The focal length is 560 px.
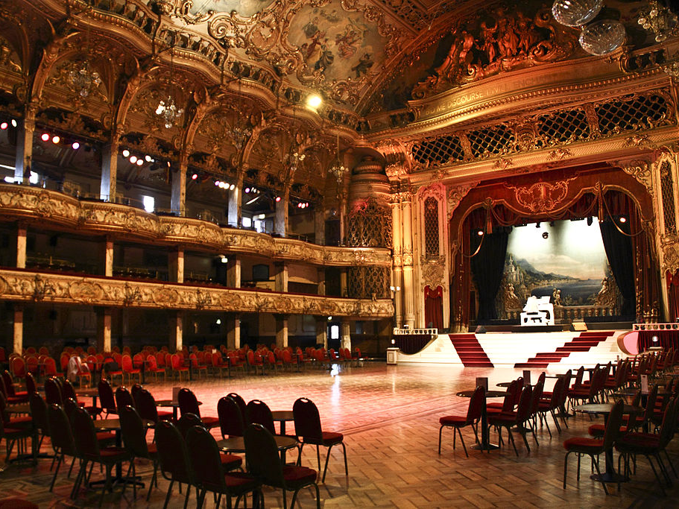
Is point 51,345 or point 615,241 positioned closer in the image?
point 51,345

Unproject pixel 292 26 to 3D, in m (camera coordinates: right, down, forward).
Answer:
(-1.74, -8.43, 20.74)

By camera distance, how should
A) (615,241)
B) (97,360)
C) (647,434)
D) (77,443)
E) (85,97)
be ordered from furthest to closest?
(615,241) > (85,97) > (97,360) > (647,434) > (77,443)

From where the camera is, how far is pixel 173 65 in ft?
59.4

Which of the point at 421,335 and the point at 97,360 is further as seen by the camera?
the point at 421,335

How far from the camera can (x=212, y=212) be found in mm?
28319

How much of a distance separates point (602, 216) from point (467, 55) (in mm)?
8583

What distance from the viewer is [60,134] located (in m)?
18.0

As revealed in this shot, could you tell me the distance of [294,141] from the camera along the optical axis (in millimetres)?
24505

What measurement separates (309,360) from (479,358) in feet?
22.8

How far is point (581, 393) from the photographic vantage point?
30.2 feet

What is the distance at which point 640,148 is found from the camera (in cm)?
2119

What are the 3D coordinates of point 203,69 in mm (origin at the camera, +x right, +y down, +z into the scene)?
(-4519, -6156, 18628)

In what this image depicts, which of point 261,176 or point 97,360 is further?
point 261,176

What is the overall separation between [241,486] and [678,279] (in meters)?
20.7

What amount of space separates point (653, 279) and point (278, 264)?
14.8 m

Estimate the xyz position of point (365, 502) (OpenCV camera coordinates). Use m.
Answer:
(0.22, 2.08, 4.72)

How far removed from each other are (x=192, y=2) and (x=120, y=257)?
418 inches

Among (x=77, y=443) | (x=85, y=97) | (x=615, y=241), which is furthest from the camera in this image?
(x=615, y=241)

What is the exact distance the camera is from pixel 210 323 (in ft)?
82.1

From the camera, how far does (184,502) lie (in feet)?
15.3

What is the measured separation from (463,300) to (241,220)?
10.6 meters

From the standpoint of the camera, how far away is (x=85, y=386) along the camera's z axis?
13601mm
